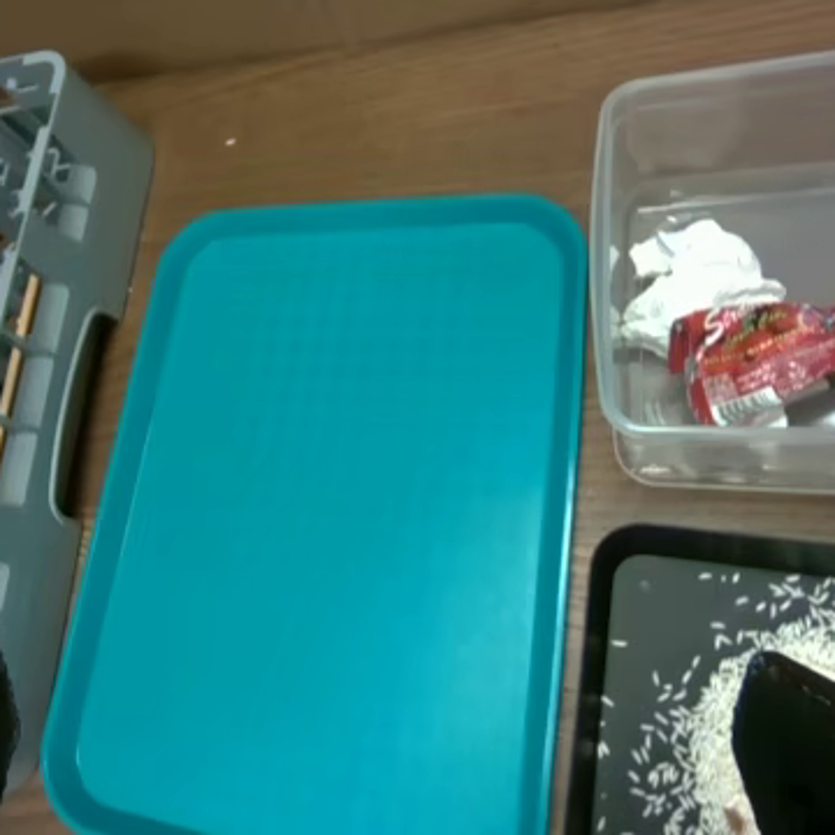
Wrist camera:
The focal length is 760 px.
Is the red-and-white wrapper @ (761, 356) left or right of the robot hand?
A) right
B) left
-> A
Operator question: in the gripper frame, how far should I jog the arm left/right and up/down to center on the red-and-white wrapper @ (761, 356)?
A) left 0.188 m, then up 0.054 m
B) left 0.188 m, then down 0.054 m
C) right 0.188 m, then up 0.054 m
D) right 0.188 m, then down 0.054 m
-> D
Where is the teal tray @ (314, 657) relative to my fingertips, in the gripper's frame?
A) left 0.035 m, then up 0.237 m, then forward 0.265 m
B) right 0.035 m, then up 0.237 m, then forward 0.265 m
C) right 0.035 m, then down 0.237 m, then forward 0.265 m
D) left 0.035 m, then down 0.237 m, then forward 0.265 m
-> D
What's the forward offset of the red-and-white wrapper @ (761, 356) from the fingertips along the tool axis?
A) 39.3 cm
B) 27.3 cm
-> B
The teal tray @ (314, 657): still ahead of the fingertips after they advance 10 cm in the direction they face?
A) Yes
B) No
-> A
